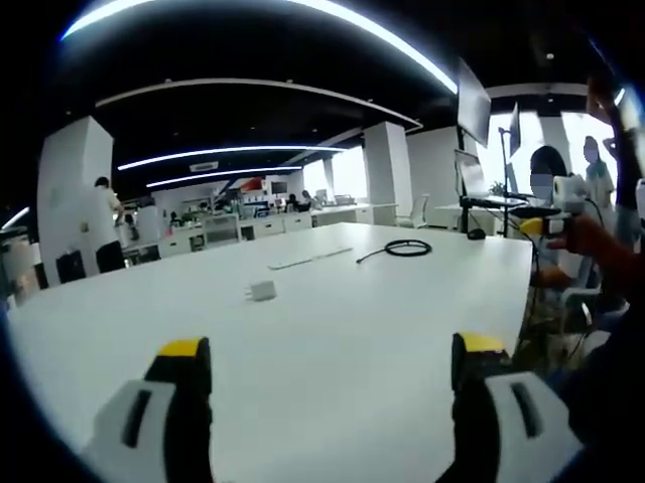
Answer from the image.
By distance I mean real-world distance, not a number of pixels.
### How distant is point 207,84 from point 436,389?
approx. 10.7 feet

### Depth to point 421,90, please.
approx. 9.2 feet

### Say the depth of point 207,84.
approx. 6.1 feet

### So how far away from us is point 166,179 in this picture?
approx. 15.7 feet

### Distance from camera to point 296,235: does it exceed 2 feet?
yes

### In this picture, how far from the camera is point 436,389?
approx. 0.5 feet

